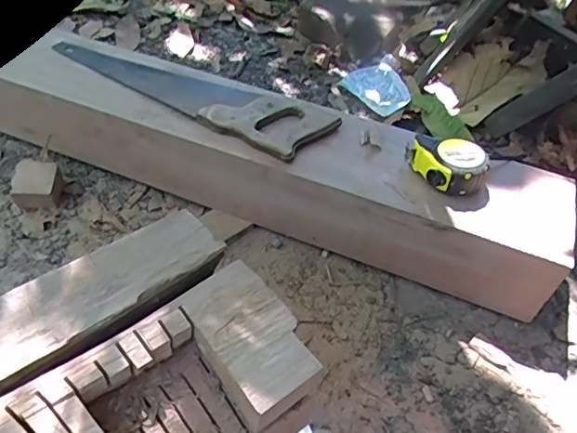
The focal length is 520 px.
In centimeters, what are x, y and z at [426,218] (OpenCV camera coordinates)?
(18.1, 0.3, 67.6)

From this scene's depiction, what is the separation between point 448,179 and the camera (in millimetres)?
682

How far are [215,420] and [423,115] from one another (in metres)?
0.84

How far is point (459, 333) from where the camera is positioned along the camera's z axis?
72.6cm

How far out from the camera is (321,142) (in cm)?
77.1

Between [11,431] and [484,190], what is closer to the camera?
[11,431]

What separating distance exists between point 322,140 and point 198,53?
596 mm

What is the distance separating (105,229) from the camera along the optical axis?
844 millimetres

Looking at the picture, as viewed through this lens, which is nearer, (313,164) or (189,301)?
(189,301)

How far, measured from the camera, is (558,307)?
2.506ft

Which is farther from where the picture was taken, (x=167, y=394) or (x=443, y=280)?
(x=443, y=280)

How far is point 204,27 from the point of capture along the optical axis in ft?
4.31

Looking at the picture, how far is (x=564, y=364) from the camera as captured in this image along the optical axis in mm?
696

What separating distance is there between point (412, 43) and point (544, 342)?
0.86 m

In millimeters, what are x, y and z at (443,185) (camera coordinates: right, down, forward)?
(206, -41, 689)

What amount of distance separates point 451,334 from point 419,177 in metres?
0.23

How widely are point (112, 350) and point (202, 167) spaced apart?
48.7 cm

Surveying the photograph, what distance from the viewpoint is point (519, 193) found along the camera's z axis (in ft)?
2.31

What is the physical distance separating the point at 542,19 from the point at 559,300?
2.622 feet

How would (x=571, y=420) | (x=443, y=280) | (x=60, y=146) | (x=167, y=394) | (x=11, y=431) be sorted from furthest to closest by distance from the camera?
(x=60, y=146) > (x=443, y=280) > (x=571, y=420) > (x=167, y=394) > (x=11, y=431)

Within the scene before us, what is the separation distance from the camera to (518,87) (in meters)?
1.09

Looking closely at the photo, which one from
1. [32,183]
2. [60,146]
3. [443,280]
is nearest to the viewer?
[443,280]

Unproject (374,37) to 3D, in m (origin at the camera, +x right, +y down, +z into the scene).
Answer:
(0.210, -0.434, 1.260)
